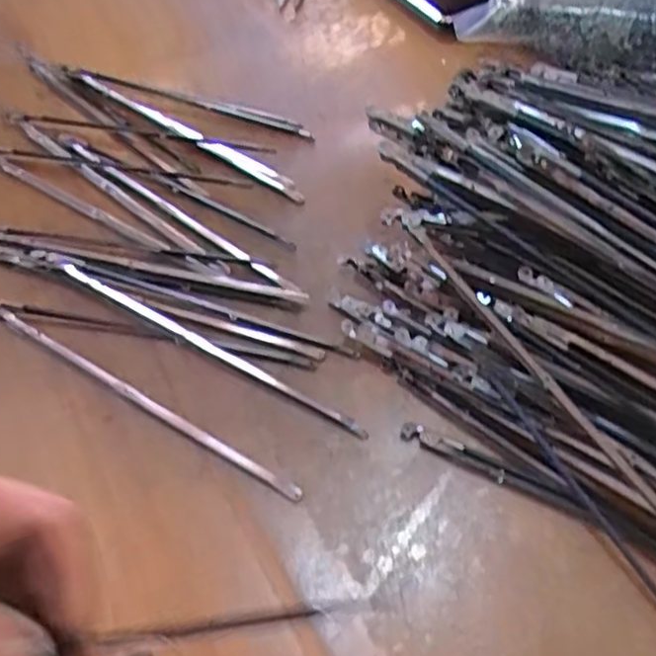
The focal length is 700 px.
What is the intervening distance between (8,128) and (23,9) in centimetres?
25.6

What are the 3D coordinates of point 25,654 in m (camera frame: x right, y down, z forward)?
(-0.077, 0.083, 0.194)

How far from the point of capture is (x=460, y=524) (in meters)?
0.280

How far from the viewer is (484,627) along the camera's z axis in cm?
25.9

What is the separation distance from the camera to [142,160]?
0.411 meters

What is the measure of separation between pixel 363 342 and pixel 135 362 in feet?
0.346

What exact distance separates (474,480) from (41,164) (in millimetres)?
302

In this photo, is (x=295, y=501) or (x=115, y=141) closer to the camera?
(x=295, y=501)

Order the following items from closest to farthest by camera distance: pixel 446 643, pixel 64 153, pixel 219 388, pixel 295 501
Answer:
pixel 446 643, pixel 295 501, pixel 219 388, pixel 64 153

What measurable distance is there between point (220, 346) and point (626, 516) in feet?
0.629

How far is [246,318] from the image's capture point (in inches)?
13.53

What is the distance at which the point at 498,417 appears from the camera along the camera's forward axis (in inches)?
11.70

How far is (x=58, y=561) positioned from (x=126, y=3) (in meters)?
0.568

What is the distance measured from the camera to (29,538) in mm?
201

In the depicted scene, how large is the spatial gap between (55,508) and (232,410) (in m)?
0.117

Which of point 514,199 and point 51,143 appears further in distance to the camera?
point 51,143

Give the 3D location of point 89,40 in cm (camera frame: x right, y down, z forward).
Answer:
(-21.9, -26.7, 65.6)

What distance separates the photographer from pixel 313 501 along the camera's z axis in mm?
292

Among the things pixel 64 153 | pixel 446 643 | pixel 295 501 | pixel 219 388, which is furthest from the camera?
pixel 64 153

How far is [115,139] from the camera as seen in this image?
42.1 centimetres

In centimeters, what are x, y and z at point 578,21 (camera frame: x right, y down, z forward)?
(14.7, -18.0, 39.0)

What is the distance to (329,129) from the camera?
42.4cm

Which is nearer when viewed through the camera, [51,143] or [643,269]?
[643,269]
